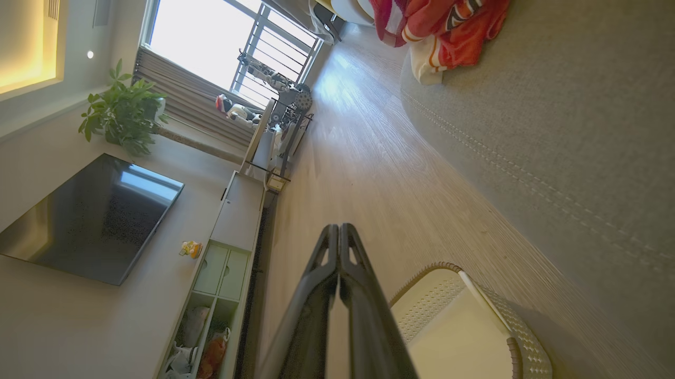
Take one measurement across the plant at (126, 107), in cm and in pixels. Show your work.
Real size ≈ 75.1 cm
Endpoints: (89, 94), (155, 118)
Size in pixels = √((155 - 89)² + (118 - 94)²) = 70 px
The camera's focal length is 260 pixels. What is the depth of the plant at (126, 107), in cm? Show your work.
Distance from the camera = focal length · real size / size in pixels = 260 · 75.1 / 70 = 278.9 cm
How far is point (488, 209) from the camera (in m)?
0.557
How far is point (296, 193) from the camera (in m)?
2.084
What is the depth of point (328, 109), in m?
2.229
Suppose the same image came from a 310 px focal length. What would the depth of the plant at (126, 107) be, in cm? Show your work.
Distance from the camera = focal length · real size / size in pixels = 310 · 75.1 / 70 = 332.6 cm
